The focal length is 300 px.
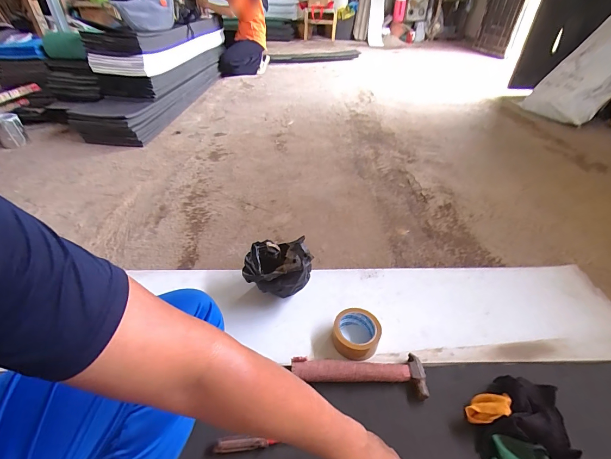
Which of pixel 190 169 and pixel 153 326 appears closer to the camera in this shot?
pixel 153 326

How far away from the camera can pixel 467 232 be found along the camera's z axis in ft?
3.16

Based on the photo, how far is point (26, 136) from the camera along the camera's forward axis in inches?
52.41

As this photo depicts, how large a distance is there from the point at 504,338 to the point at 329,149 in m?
1.01

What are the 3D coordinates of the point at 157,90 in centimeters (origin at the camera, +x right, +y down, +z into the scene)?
(-72.6, -68.5, 149.5)

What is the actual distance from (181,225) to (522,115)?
178.0 centimetres

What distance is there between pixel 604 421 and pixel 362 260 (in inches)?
21.63

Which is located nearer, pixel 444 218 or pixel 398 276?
pixel 398 276

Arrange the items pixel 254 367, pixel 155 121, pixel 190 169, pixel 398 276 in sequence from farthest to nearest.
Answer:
pixel 155 121 → pixel 190 169 → pixel 398 276 → pixel 254 367

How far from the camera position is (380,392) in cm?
57.1

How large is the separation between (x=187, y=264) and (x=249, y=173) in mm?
502

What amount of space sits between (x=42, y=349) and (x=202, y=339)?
127 millimetres

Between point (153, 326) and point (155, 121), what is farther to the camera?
point (155, 121)

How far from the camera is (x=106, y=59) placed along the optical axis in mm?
1275

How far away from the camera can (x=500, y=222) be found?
3.253 feet

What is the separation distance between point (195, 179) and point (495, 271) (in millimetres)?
1065

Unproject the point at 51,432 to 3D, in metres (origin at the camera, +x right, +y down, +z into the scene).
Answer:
(-0.325, 0.259, 0.389)

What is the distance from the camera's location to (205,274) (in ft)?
2.66

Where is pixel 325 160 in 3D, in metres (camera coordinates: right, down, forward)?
(0.086, -0.302, 1.324)

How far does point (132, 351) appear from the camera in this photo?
25.8 cm

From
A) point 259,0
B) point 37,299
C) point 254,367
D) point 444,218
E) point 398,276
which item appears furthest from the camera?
point 259,0

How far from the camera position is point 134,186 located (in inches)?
44.50

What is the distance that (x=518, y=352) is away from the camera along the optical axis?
0.65 meters
